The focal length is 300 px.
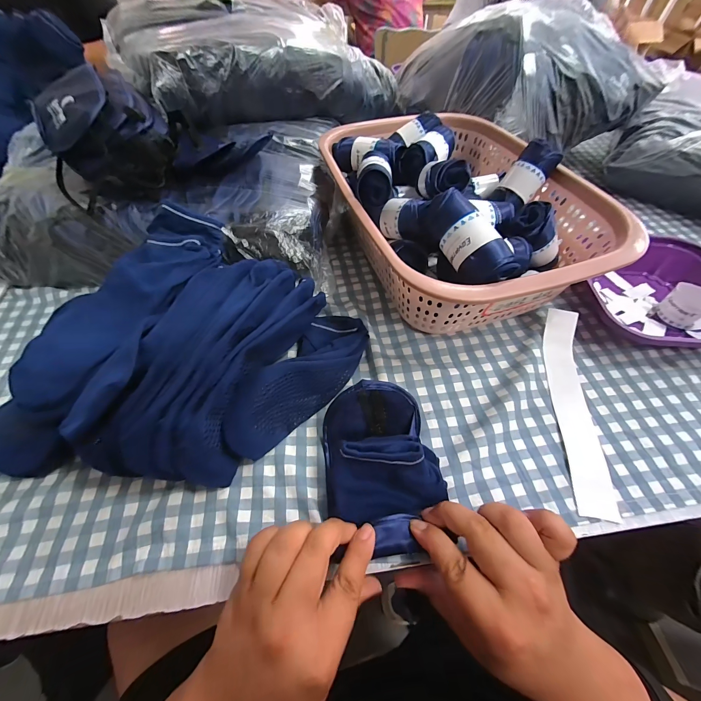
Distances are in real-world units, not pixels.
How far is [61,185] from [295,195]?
277 mm

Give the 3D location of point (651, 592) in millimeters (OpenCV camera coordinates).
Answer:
(623, 502, 613)

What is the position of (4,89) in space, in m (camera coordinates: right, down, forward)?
(-0.595, -0.449, 0.509)

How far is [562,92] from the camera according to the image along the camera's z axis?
464 millimetres

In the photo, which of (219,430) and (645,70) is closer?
(219,430)

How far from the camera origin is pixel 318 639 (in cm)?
16.9

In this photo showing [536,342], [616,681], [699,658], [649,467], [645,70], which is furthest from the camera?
[699,658]

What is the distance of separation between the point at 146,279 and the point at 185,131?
9.48 inches

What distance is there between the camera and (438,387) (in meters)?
0.315

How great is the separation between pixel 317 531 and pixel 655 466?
312mm

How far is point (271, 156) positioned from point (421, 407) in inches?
15.39

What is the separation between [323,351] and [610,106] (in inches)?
24.70

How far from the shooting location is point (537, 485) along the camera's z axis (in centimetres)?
26.1

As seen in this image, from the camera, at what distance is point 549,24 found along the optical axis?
0.459 meters

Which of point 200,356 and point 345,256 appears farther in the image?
point 345,256

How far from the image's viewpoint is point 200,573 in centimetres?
22.6

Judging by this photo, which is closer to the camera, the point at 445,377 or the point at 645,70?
the point at 445,377

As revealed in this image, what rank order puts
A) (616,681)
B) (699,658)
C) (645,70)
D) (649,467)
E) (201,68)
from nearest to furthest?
1. (616,681)
2. (649,467)
3. (201,68)
4. (645,70)
5. (699,658)

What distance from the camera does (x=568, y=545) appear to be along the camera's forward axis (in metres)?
0.198

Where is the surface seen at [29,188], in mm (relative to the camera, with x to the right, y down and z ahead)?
(-380, -192, 350)

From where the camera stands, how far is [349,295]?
0.391 meters

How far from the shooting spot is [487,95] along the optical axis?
0.469 m

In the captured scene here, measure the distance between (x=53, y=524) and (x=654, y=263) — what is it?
729mm
